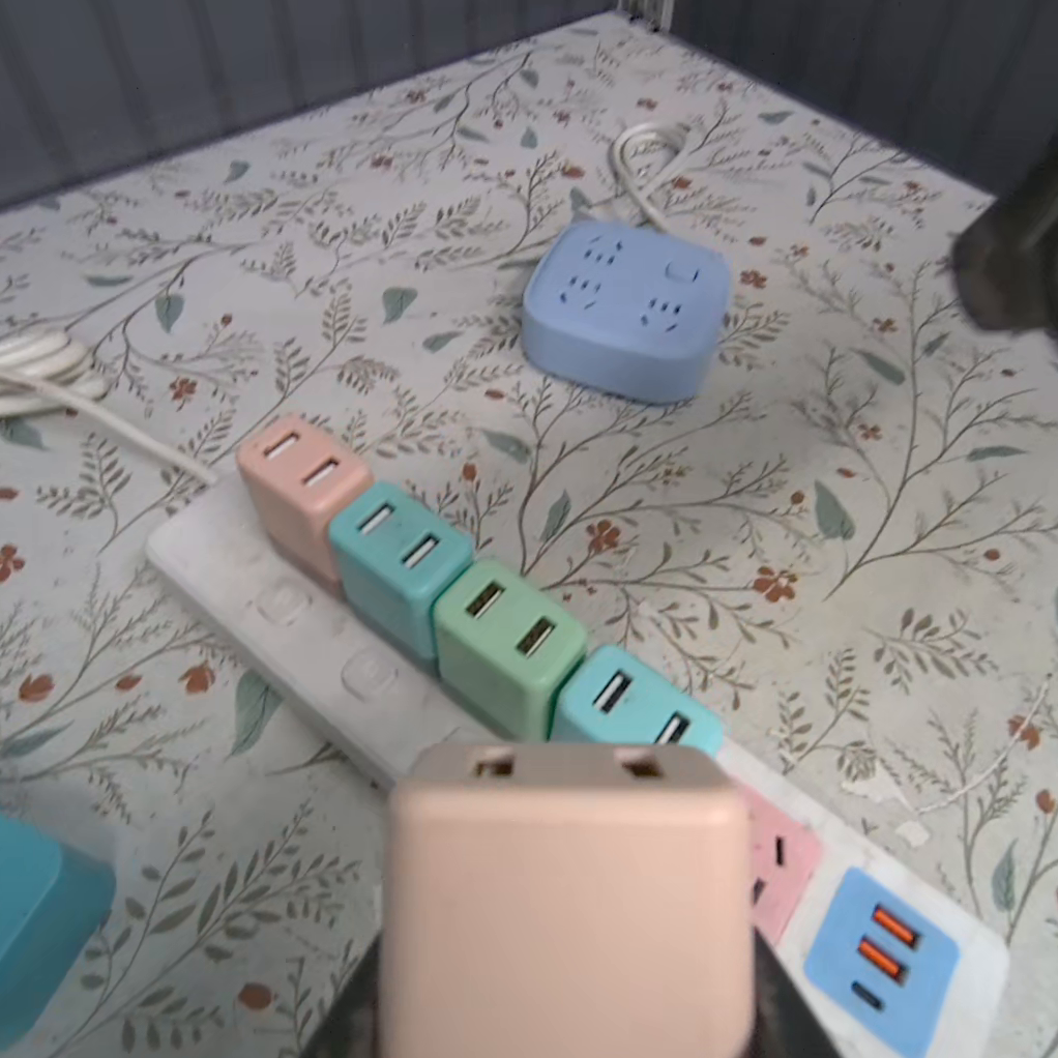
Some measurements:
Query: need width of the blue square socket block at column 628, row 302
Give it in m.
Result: 0.099 meters, roughly.
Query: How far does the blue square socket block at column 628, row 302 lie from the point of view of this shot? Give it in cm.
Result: Its depth is about 34.7 centimeters.
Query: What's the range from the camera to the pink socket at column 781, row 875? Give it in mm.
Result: Maybe 203 millimeters.
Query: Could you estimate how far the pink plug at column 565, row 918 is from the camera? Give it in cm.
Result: Roughly 7.2 centimeters.
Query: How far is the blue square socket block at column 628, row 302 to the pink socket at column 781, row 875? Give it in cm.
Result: I get 25.4 centimeters.
